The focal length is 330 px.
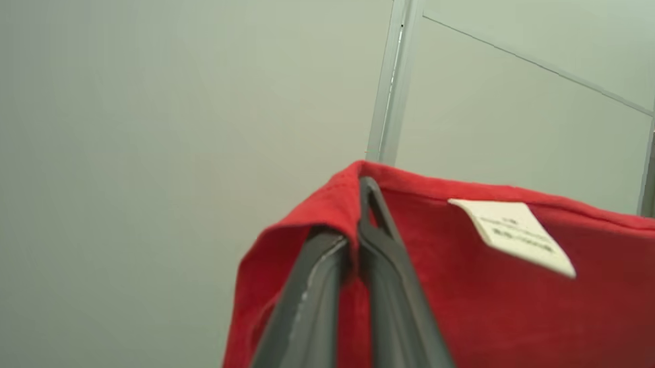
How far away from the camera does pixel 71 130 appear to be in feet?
1.34

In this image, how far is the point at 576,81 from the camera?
719 mm

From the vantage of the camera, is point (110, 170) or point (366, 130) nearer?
point (110, 170)

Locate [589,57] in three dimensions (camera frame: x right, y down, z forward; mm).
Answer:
(634, -306, 728)

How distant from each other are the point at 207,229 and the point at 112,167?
15.4 centimetres

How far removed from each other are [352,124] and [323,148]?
6.8 cm

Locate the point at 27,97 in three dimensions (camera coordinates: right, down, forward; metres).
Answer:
(-0.357, -0.102, 0.383)

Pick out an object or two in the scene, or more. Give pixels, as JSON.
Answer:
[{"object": "white sewn-in label", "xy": [511, 233]}, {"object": "garment", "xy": [519, 327]}]

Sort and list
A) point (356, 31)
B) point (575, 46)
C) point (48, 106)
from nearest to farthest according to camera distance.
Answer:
point (48, 106), point (356, 31), point (575, 46)

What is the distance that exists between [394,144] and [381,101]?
7.9cm

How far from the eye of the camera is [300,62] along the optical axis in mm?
511

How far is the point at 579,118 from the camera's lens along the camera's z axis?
0.74 m

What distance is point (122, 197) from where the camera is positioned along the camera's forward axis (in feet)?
1.48

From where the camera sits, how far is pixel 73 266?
0.43 metres

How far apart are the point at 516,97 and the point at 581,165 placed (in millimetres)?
273

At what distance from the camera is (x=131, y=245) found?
18.30 inches

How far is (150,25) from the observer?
435mm

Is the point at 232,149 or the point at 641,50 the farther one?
the point at 641,50
